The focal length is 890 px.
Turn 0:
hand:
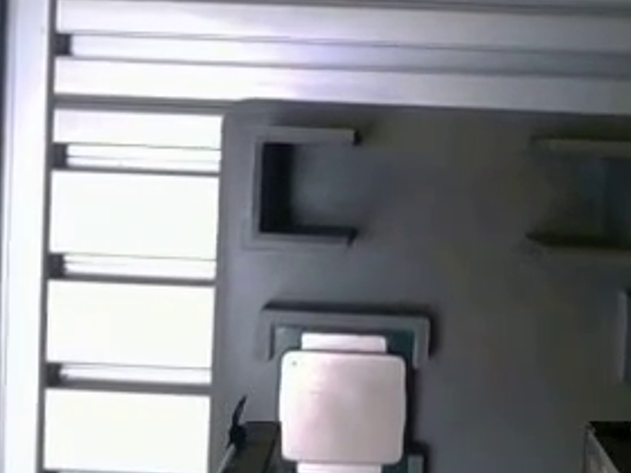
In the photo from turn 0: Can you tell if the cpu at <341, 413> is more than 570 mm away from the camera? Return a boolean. false
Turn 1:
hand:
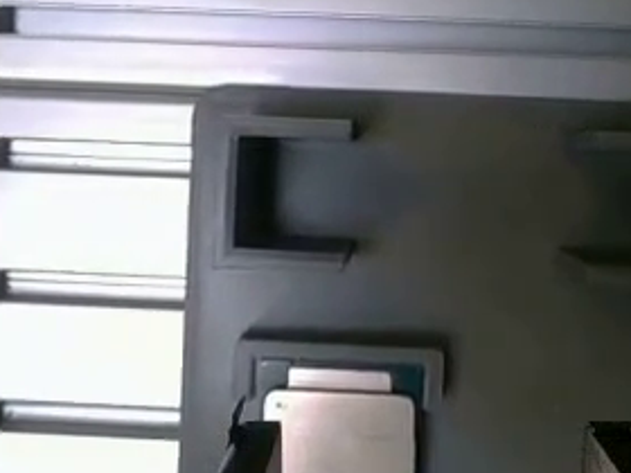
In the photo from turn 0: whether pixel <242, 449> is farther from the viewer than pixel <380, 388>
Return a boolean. false
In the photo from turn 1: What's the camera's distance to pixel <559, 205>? about 253 mm
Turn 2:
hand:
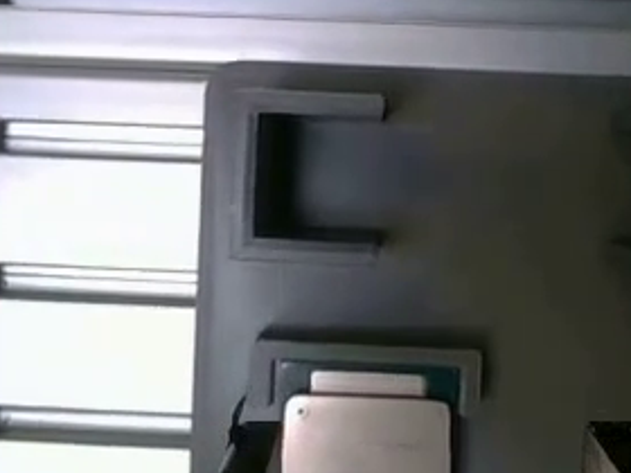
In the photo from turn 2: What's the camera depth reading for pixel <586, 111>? about 229 mm
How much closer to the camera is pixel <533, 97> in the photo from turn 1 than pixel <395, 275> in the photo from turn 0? 58 mm
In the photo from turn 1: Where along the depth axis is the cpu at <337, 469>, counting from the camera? about 249 mm
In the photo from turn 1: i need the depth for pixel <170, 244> about 268 mm
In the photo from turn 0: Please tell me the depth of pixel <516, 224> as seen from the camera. about 307 mm
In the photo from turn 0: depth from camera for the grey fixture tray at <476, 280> about 309 mm
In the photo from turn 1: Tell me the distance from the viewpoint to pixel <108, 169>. about 268 mm
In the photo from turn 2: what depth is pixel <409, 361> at about 227 mm
